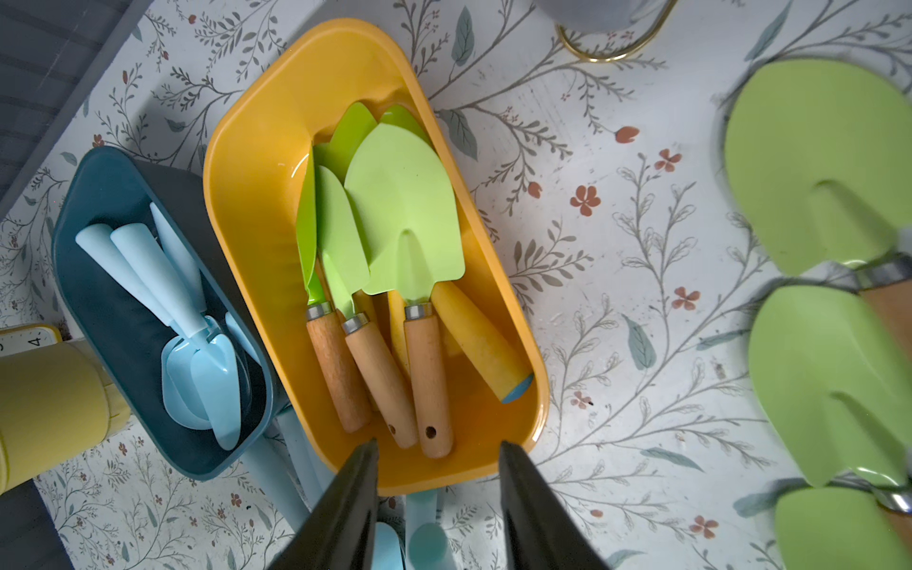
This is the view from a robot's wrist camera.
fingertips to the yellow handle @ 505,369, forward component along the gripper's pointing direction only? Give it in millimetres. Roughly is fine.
76 mm

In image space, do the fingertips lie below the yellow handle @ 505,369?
Yes

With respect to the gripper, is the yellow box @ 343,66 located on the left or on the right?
Left

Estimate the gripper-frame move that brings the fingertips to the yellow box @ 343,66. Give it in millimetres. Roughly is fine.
Left: 62 mm, up: 109 mm and forward: 164 mm

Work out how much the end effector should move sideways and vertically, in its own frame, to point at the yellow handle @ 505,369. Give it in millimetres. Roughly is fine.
Right: 34 mm and down: 33 mm

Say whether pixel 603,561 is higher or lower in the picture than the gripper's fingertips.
Lower

